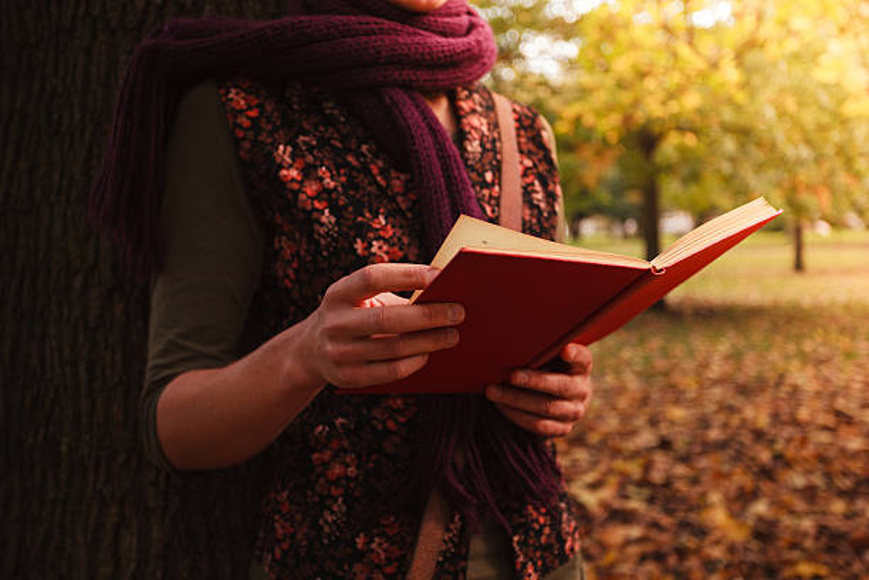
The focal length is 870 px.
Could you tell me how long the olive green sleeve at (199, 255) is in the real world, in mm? 368 mm.
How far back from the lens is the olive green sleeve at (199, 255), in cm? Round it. 83 cm.
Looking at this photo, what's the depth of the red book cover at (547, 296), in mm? 675 mm.
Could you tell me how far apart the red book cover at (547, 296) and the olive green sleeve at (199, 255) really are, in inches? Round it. 14 in.
